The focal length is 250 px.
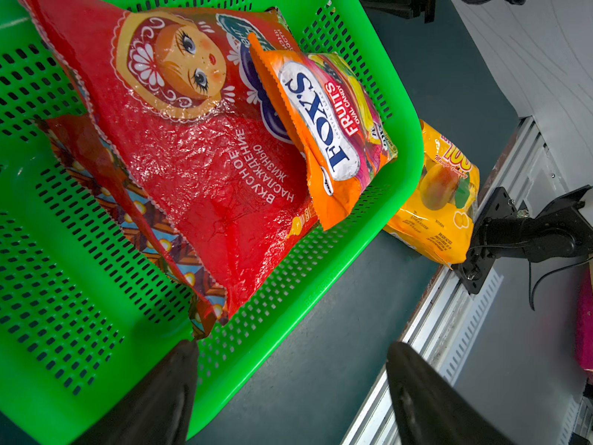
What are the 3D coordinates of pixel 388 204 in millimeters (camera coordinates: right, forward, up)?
(90, 244, 17)

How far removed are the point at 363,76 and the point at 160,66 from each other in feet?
0.650

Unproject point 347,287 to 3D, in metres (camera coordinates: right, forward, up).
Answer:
(0.068, 0.337, -0.081)

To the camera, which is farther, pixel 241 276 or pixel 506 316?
pixel 506 316

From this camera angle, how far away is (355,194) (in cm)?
19.5

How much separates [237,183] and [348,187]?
0.087 metres

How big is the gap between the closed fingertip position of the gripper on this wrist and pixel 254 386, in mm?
226

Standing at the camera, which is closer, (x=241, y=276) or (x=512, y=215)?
(x=241, y=276)

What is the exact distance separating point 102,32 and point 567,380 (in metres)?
0.918

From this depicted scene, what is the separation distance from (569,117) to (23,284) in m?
0.857

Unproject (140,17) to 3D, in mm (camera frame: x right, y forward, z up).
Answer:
(-96, 149, 118)

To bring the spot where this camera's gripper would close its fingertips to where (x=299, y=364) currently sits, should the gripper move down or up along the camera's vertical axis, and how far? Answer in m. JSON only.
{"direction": "down", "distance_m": 0.111}

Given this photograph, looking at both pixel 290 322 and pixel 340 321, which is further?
pixel 340 321

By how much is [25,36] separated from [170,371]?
20.7cm

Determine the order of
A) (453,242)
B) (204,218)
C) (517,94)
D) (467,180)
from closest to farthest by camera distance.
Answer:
(204,218)
(453,242)
(467,180)
(517,94)

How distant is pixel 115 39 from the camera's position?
143 millimetres

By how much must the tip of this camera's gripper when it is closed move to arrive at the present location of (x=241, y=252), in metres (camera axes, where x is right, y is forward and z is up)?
(-0.039, 0.085, 0.028)

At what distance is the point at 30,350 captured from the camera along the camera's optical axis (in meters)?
0.148

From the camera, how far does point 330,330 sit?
0.323 meters

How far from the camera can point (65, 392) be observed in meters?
0.149

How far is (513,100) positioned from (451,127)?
9.86 inches

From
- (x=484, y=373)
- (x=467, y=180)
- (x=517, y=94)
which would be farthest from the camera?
(x=517, y=94)

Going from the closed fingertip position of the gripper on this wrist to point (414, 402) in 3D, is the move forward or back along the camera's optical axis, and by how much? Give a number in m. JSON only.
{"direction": "back", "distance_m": 0.018}

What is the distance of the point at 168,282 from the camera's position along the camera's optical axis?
0.246 meters

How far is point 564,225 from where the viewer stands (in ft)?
1.093

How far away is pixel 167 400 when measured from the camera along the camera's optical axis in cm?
7.6

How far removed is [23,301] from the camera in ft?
0.524
